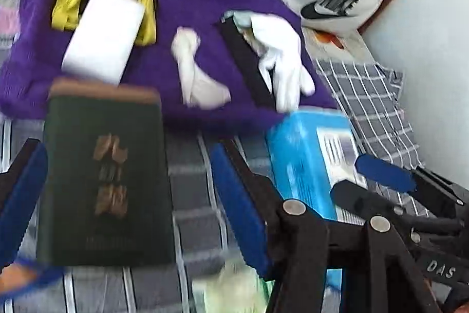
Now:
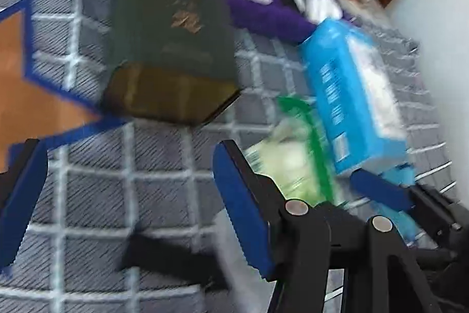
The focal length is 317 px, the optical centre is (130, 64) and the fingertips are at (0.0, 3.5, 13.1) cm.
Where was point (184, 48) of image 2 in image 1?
[108, 239]
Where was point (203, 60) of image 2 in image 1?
[129, 249]
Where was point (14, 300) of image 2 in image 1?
out of view
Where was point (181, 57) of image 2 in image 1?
[105, 250]
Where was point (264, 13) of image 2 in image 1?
[220, 118]
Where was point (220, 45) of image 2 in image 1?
[149, 221]
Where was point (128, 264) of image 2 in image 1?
out of view
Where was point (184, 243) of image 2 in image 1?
out of view
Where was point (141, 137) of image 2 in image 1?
[80, 289]
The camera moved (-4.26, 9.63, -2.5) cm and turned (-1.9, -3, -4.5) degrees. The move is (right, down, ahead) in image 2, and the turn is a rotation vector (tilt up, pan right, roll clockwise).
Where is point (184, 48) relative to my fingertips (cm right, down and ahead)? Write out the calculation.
Same point in image 1: (108, 239)
Lens distortion: too large to triangulate
Estimated depth ≈ 18.0 cm
Right of the camera = (x - centre x) × depth / focal length = (184 - 130) × 18.0 / 317 = 3.1 cm
Down from the camera = (y - centre y) × depth / focal length = (48 - 64) × 18.0 / 317 = -0.9 cm
From the fingertips = (right, down, depth) - fingertips = (3.1, -0.9, 18.0) - (0.0, 3.5, 13.1) = (3.1, -4.4, 4.9) cm
Would the fingertips close on that exact spot? no
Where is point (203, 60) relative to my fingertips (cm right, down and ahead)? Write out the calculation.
Same point in image 1: (129, 249)
Lens distortion: too large to triangulate
Estimated depth ≈ 17.9 cm
Right of the camera = (x - centre x) × depth / focal length = (203 - 130) × 17.9 / 317 = 4.1 cm
Down from the camera = (y - centre y) × depth / focal length = (60 - 64) × 17.9 / 317 = -0.2 cm
From the fingertips = (right, down, depth) - fingertips = (4.1, -0.2, 17.9) - (0.0, 3.5, 13.1) = (4.1, -3.7, 4.8) cm
Would the fingertips close on that exact spot? no
